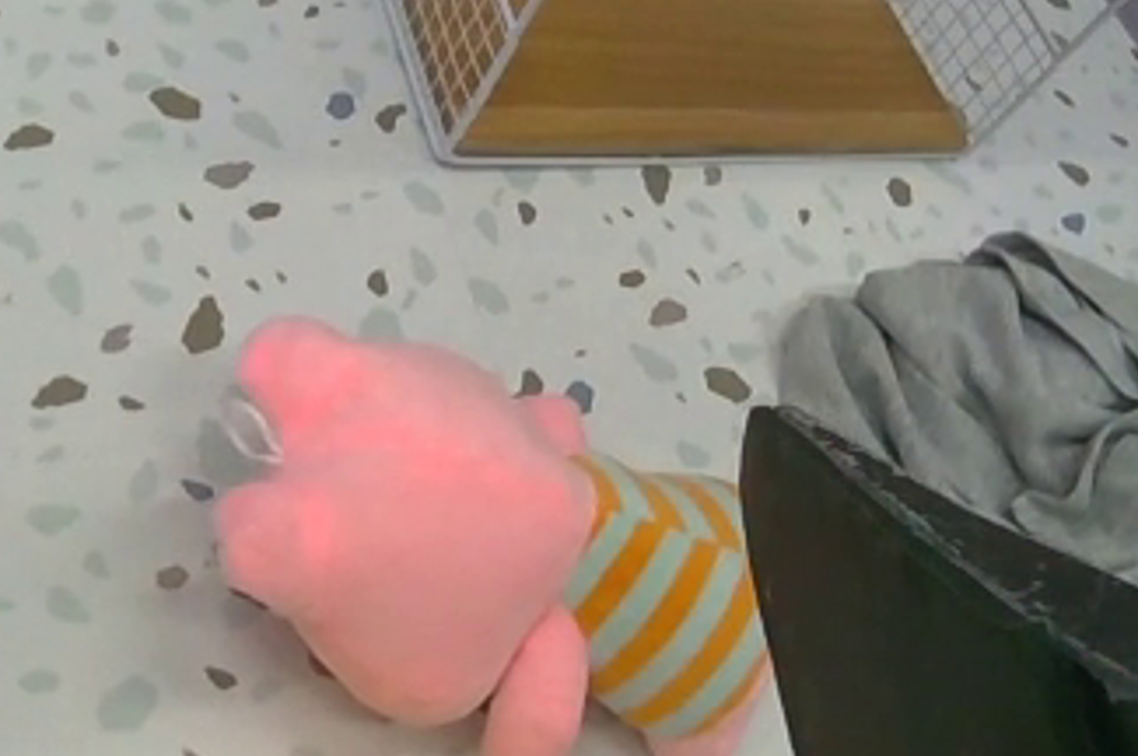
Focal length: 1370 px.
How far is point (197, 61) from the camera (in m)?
0.566
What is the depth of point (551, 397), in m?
0.482
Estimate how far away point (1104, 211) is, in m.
0.723
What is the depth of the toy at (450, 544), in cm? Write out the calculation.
Physical size ≈ 16.6 cm
Opposite edges: (270, 449), (750, 702)
Apparent size = √((750 - 270)² + (702 - 449)²) = 543 px
Depth = focal length × physical size / apparent size = 1370 × 16.6 / 543 = 41.9 cm
